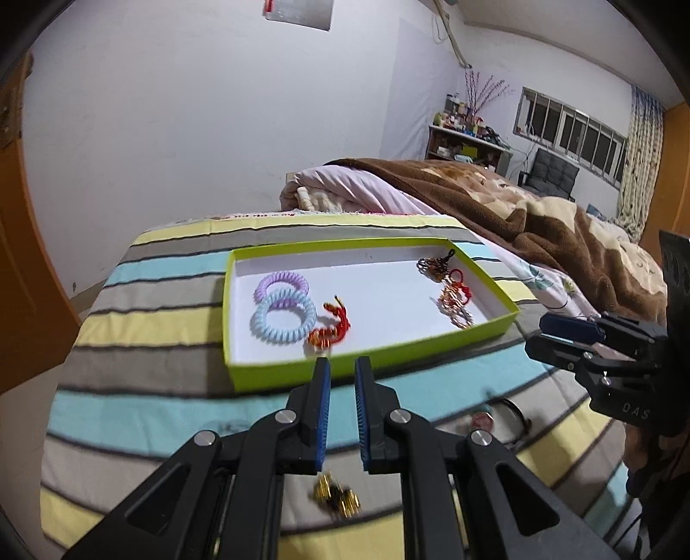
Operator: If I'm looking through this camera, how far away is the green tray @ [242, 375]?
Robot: 6.3 inches
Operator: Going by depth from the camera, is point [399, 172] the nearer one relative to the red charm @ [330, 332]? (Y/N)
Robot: N
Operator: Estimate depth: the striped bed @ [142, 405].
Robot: 5.7 inches
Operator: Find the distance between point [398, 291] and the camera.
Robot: 11.2 inches
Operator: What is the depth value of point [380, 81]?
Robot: 51.5 inches
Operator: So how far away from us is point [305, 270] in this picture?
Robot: 11.7 inches
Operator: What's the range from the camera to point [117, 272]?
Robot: 10.1 inches
